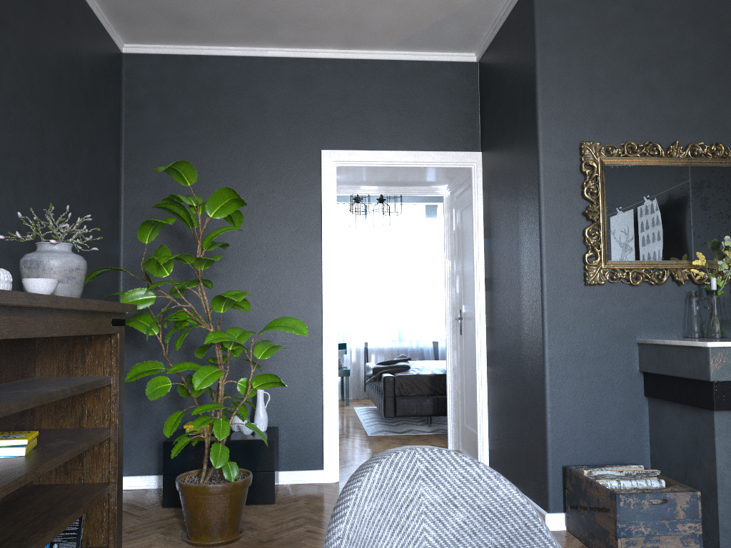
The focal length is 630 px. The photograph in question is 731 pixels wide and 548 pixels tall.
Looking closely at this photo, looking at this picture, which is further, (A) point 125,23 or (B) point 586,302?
(A) point 125,23

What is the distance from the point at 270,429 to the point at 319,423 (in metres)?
0.38

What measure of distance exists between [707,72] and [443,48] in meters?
1.72

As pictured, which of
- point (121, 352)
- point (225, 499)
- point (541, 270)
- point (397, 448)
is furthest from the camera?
point (541, 270)

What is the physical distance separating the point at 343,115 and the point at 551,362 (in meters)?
2.27

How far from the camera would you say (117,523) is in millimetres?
2791

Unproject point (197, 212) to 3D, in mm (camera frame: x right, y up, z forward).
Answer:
(-892, 378, 3359)

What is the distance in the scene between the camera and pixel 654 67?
347 cm

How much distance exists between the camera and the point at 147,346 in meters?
4.25

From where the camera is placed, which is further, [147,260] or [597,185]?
[597,185]

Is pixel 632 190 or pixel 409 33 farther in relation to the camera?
pixel 409 33

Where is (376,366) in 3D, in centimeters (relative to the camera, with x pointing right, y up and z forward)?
(11, -84, 650)

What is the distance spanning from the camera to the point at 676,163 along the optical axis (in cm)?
342

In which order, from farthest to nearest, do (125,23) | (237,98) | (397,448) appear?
(237,98) > (125,23) > (397,448)

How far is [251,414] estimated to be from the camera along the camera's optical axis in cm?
428

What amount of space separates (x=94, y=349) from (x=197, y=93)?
7.28ft

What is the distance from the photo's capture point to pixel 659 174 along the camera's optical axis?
3.42 metres

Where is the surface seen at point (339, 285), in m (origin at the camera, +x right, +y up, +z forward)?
(-0.37, -0.02, 8.94)

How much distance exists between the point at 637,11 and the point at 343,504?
3.38 metres

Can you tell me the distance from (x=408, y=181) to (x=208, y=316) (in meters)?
2.49

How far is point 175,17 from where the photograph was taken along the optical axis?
3.97 meters

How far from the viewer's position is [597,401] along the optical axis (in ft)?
10.9

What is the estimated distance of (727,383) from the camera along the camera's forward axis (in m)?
2.78
